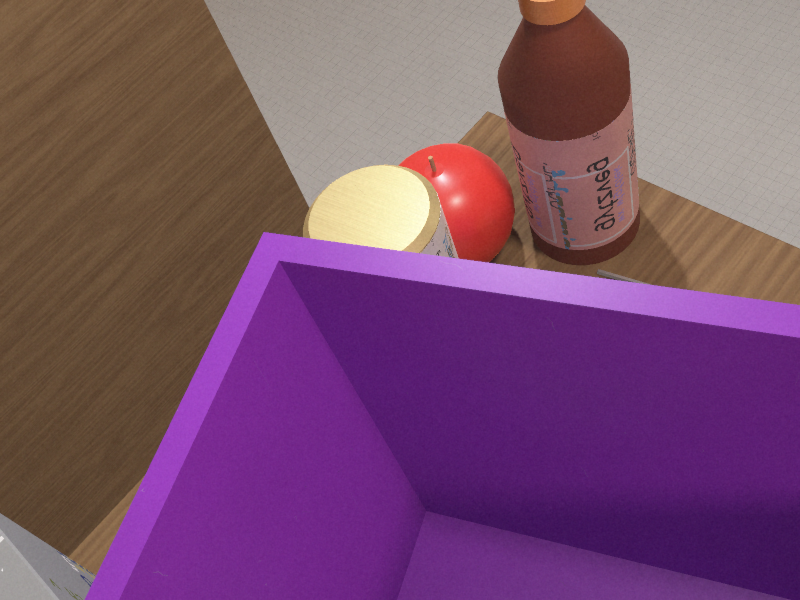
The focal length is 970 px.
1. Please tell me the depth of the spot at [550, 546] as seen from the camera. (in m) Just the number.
0.462
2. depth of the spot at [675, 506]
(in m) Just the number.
0.378
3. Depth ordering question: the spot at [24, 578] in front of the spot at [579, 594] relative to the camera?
Yep
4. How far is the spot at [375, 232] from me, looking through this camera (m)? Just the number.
0.440
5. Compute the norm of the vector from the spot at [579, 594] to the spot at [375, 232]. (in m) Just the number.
0.191
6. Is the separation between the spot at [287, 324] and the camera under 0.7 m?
Yep
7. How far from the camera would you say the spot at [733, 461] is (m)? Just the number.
0.328
